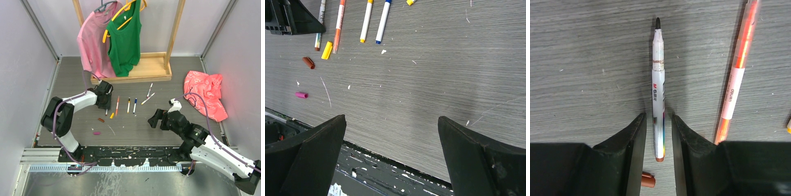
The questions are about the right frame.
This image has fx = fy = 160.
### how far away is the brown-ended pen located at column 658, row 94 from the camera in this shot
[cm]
roughly 12.9cm

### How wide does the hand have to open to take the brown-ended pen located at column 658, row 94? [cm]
roughly 1.0cm

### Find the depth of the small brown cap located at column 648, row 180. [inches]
roughly 7.2in

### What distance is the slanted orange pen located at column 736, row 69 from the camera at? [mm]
roughly 124mm

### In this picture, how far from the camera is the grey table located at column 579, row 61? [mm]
roughly 123mm

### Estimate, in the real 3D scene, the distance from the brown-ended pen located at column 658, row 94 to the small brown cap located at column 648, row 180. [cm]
roughly 11.3cm

